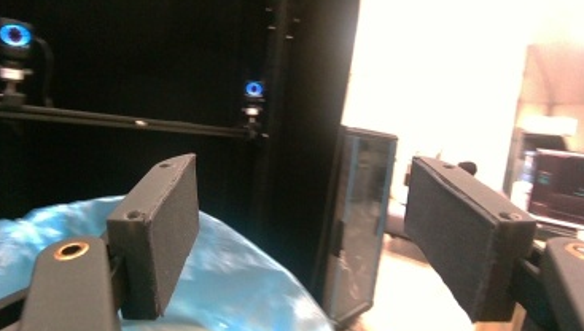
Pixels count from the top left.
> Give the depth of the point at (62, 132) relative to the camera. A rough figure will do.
I'd say 1.1 m.
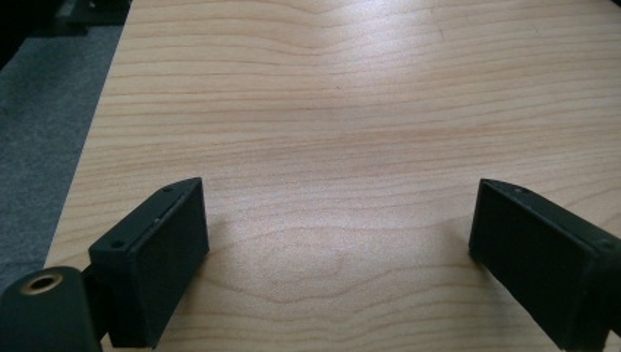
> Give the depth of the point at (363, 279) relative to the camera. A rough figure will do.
I'd say 0.1 m.
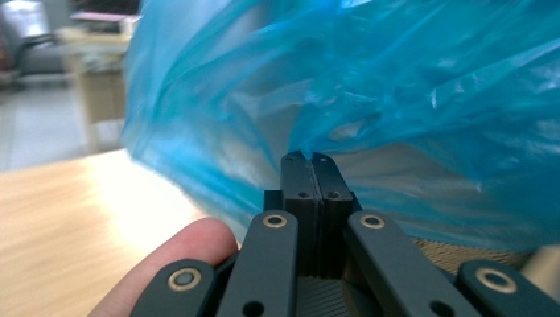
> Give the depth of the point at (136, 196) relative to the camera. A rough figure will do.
I'd say 0.4 m.
